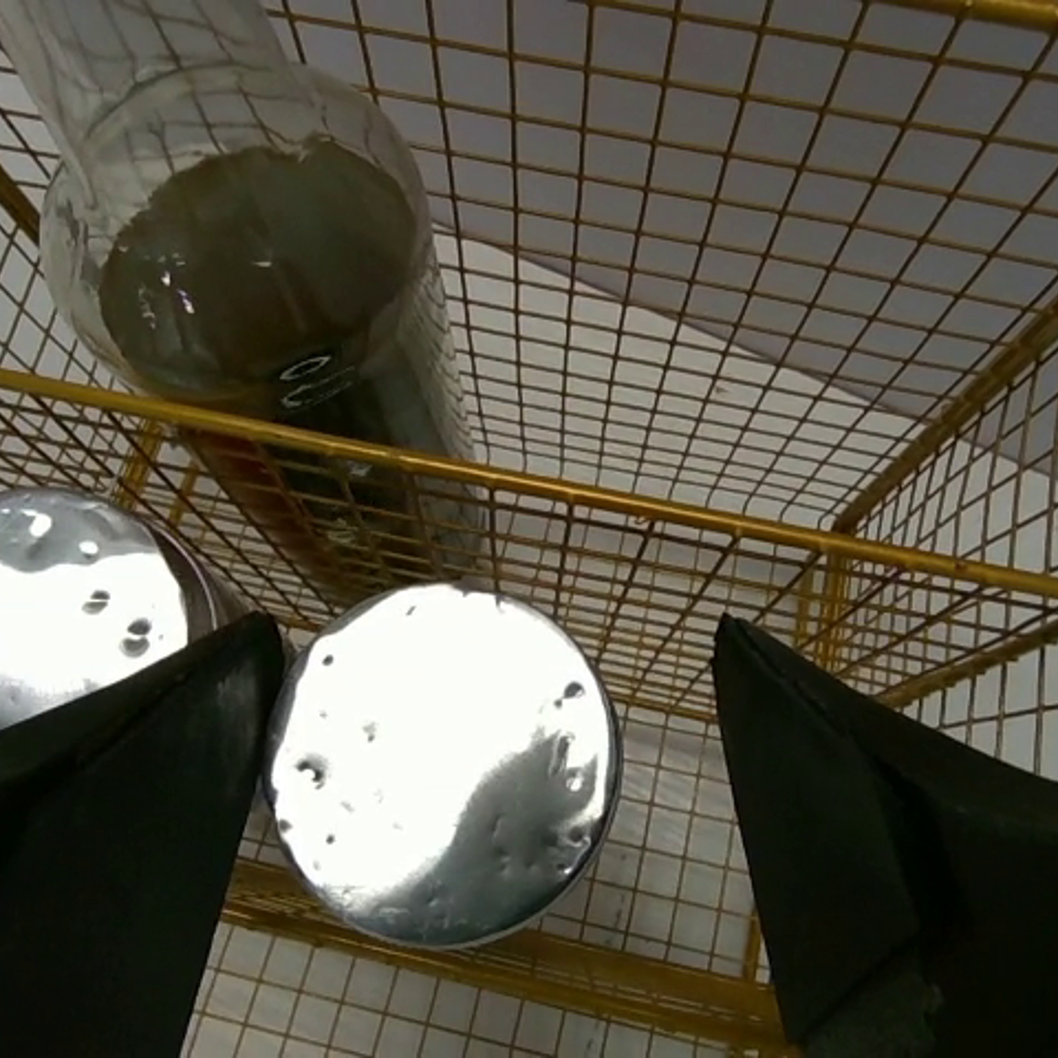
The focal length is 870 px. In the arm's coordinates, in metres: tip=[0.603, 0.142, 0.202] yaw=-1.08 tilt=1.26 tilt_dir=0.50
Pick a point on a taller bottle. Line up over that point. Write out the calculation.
Taller bottle: pixel (239, 236)
Spot straight below the gripper: (495, 638)
Error right in the picture ≈ -0.038 m
Error up in the picture ≈ 0.051 m
Picture right, in the arm's axes = (cos(yaw), sin(yaw)) = (cos(-1.08), sin(-1.08)) = (0.471, -0.882)
Picture up, in the arm's axes = (-sin(yaw), cos(yaw)) = (0.882, 0.471)
Move = error right · picture right + error up · picture up = -0.038 · (0.471, -0.882) + 0.051 · (0.882, 0.471) = (0.027, 0.058) m
Goal = tip + move = (0.603, 0.142) + (0.027, 0.058) = (0.630, 0.200) m
Distance to move = √(0.027² + 0.058²) = 0.064 m
Lined up already (within 0.02 m)? 0.064 ≥ 0.02, so no
